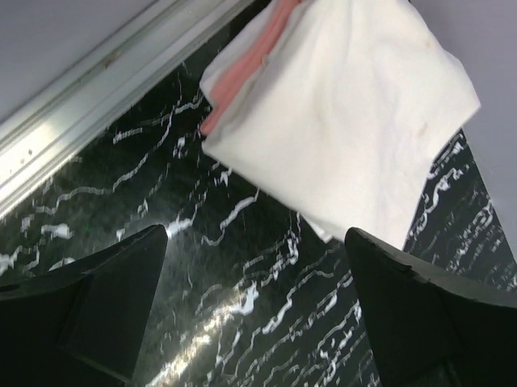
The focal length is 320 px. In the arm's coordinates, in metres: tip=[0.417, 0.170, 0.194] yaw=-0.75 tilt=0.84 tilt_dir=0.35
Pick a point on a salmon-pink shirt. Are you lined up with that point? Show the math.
Salmon-pink shirt: at (251, 60)
Spot straight below the gripper: (173, 191)
Gap right in the picture ≈ 0.054 m
Gap up in the picture ≈ 0.115 m
Picture right, in the arm's axes = (cos(yaw), sin(yaw)) = (cos(-0.75), sin(-0.75)) = (0.732, -0.682)
Picture up, in the arm's axes = (-sin(yaw), cos(yaw)) = (0.682, 0.732)
Move = gap right × picture right + gap up × picture up = 0.054 × (0.732, -0.682) + 0.115 × (0.682, 0.732) = (0.118, 0.047) m
Goal = tip + move = (0.417, 0.170) + (0.118, 0.047) = (0.535, 0.217) m
Length of the move = √(0.118² + 0.047²) = 0.127 m
Lined up (within 0.02 m)? 0.127 ≥ 0.02, so no
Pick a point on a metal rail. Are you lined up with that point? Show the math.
Metal rail: at (98, 89)
Spot straight below the gripper: (173, 191)
Gap right in the picture ≈ -0.063 m
Gap up in the picture ≈ 0.091 m
Picture right, in the arm's axes = (cos(yaw), sin(yaw)) = (cos(-0.75), sin(-0.75)) = (0.732, -0.682)
Picture up, in the arm's axes = (-sin(yaw), cos(yaw)) = (0.682, 0.732)
Move = gap right × picture right + gap up × picture up = -0.063 × (0.732, -0.682) + 0.091 × (0.682, 0.732) = (0.016, 0.110) m
Goal = tip + move = (0.417, 0.170) + (0.016, 0.110) = (0.433, 0.280) m
Length of the move = √(0.016² + 0.110²) = 0.111 m
Lined up (within 0.02 m)? 0.111 ≥ 0.02, so no
